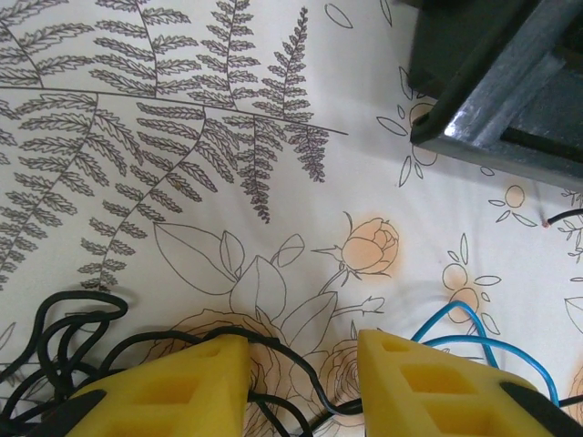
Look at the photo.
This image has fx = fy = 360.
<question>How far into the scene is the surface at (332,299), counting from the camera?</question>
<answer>around 10.2 cm</answer>
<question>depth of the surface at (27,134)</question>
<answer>around 8.1 cm</answer>
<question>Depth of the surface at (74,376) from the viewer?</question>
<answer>around 8.3 cm</answer>
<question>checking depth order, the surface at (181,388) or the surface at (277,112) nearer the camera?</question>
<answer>the surface at (181,388)</answer>
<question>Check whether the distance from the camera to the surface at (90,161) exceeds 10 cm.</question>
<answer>nope</answer>
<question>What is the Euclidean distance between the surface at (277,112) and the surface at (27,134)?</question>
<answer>around 6.0 cm</answer>
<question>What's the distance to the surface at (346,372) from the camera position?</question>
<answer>around 10.3 cm</answer>
